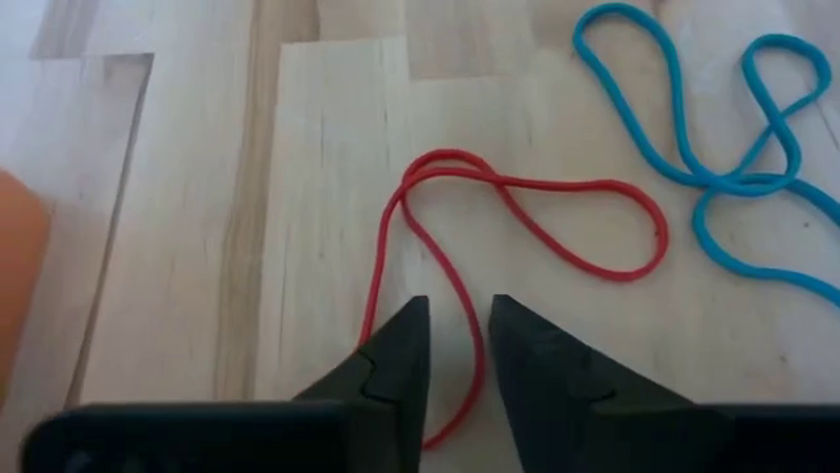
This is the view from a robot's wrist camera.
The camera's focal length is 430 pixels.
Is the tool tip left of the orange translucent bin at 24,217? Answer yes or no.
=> No.
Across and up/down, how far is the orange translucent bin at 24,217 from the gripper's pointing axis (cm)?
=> Left by 11.7 cm, up by 2.3 cm.
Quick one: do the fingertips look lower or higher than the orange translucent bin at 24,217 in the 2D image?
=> Lower.
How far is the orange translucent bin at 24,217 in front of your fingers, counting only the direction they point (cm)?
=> 1.1 cm.
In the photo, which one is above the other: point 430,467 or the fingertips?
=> The fingertips.
